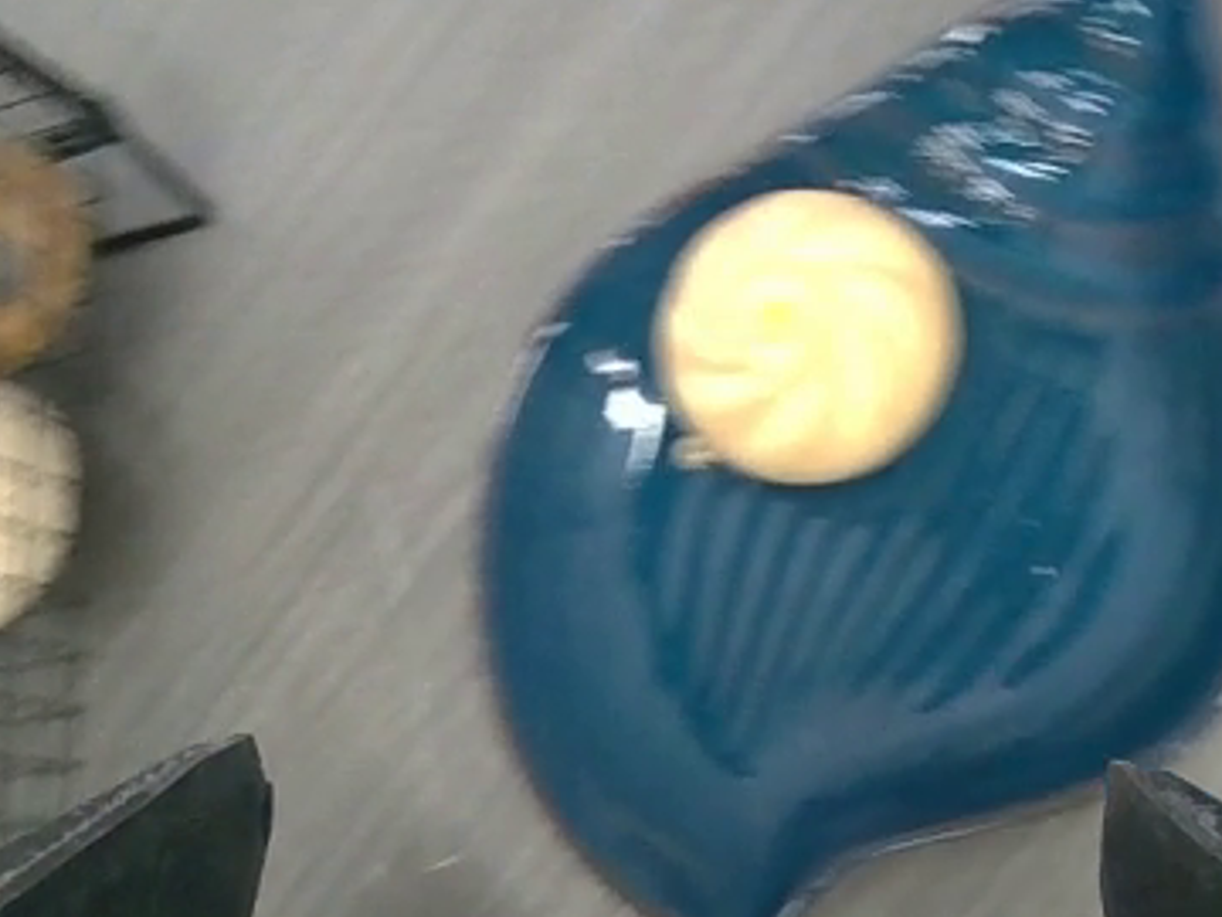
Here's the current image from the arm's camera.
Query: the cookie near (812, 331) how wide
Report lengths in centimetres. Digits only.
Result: 6.0
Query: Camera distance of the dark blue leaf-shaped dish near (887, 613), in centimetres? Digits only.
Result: 29.4
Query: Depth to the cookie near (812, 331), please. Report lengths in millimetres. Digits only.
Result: 279
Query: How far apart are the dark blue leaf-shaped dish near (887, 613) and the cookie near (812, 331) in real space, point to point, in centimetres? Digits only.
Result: 5.7
